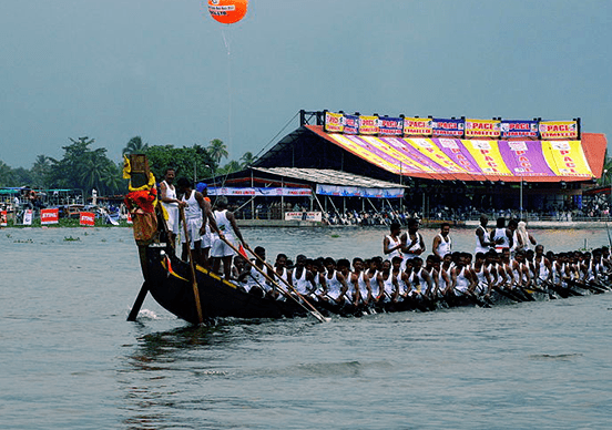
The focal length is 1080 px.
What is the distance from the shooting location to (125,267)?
38019mm

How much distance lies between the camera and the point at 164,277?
679 inches

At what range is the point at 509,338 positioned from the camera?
18.7m

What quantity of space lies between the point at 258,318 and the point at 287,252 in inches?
1091

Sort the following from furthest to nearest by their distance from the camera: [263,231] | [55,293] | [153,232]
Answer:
[263,231]
[55,293]
[153,232]

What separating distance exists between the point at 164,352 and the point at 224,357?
108 cm

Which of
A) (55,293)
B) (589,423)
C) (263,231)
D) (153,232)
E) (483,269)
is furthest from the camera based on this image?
(263,231)

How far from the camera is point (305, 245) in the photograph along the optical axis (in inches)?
2038

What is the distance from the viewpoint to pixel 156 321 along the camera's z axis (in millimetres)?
20118

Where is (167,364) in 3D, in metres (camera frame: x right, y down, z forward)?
(-1.97, 2.13, 15.44)

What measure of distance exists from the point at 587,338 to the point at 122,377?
862 centimetres

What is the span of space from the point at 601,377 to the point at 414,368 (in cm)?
257

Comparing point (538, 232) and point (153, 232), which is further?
point (538, 232)

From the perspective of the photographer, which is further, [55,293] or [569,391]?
[55,293]

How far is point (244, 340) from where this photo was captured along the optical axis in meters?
17.5

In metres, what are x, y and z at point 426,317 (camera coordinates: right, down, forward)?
(2.32, 1.98, 20.85)

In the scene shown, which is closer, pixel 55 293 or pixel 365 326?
pixel 365 326

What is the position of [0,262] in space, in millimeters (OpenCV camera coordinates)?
(-11392, 1758, 40430)

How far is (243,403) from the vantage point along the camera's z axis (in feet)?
41.9

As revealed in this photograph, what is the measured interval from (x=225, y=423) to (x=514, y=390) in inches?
160

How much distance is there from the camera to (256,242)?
5412cm

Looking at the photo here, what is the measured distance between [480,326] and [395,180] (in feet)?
190

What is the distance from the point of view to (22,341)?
18.3 metres
